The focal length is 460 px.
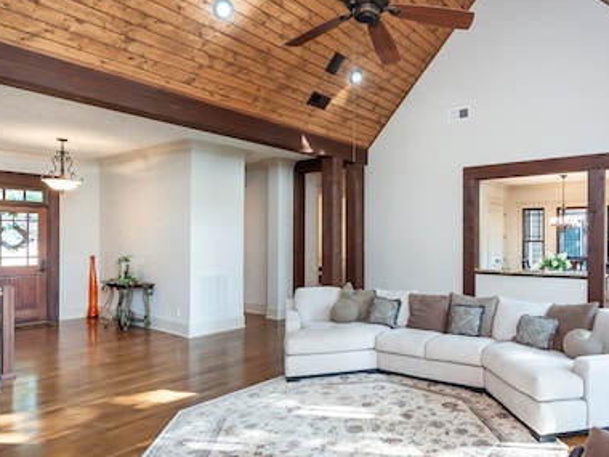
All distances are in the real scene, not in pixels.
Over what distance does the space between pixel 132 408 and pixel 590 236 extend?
17.5 feet

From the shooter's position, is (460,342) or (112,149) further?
(112,149)

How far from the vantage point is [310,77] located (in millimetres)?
5974

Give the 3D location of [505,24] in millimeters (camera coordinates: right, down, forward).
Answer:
(2806, -2842, 6020)

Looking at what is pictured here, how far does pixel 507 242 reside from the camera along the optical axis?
11.0 m

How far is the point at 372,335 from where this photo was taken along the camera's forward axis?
199 inches

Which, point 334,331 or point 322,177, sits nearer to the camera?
point 334,331

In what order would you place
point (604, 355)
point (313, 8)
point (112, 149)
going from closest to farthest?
point (604, 355)
point (313, 8)
point (112, 149)

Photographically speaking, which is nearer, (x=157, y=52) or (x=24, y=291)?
(x=157, y=52)

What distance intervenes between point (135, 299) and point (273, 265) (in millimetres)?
2304

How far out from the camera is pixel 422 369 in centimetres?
464

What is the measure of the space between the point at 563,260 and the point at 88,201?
8480mm

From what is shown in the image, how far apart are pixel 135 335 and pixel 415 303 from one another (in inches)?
175

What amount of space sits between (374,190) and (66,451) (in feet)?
18.0

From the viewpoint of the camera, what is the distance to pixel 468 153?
654 centimetres

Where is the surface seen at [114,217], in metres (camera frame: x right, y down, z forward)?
(-3.30, -0.21, 9.09)

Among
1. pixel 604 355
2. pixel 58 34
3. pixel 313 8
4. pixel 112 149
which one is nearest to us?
pixel 604 355

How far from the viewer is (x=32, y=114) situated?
6.09 meters

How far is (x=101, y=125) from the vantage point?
6.52 metres

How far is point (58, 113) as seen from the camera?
235 inches

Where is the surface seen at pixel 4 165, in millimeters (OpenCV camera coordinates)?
(-4776, -1030, 8586)

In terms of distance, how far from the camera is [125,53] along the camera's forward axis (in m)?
4.64

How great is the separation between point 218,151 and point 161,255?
74.7 inches
